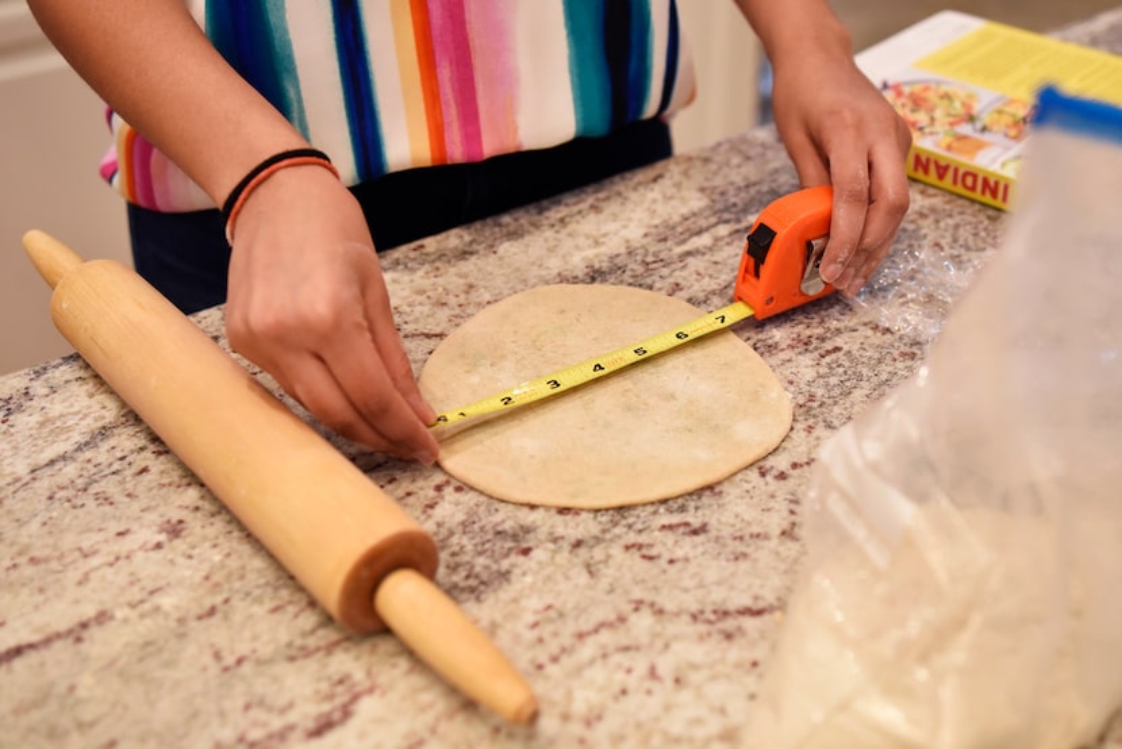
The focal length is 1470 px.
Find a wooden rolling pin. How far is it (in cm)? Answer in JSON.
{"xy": [275, 471], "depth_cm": 68.1}
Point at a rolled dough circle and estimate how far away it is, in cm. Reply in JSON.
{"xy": [606, 414], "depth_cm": 78.0}
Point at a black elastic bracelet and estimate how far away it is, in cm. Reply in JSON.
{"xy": [262, 168], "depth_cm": 74.4}
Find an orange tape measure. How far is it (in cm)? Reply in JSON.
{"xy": [754, 295], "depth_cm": 84.9}
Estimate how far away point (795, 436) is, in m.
0.78
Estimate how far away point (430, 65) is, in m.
0.90
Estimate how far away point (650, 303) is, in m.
0.86
